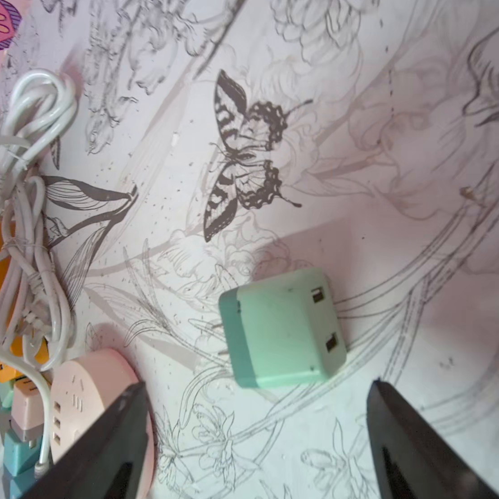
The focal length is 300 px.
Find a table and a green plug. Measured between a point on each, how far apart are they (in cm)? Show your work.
Table: at (488, 291), depth ~ 10.2 cm
Green plug: at (281, 329), depth ~ 11.9 cm
Difference in the image plane ~ 7.0 cm
Depth difference = 11.9 - 10.2 = 1.7 cm
Straight-line distance = sqrt(difference in the image plane**2 + depth difference**2) = sqrt(7.0**2 + 1.7**2) = 7.2 cm
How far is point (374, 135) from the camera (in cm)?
12.3
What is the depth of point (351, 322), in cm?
13.0
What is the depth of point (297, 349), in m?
0.115
